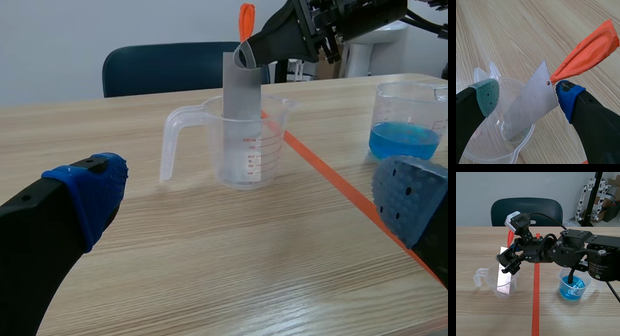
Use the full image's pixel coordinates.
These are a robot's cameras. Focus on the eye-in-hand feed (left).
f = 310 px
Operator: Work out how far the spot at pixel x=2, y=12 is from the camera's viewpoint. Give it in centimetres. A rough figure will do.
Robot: 115 centimetres
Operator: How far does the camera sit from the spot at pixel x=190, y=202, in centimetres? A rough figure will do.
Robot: 32 centimetres
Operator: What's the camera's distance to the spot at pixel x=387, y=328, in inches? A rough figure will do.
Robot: 8 inches
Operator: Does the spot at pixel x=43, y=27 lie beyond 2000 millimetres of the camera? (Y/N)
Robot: N
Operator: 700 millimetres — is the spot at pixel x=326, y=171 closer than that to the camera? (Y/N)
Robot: Y
